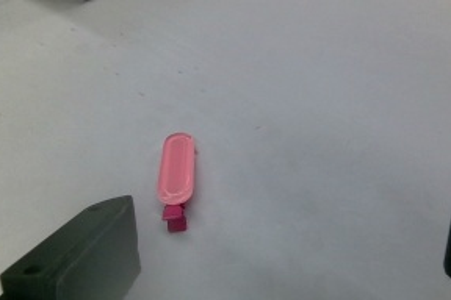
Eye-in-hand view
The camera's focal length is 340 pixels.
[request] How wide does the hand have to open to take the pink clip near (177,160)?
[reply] 1.5 cm.
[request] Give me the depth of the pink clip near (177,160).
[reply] 15.9 cm.
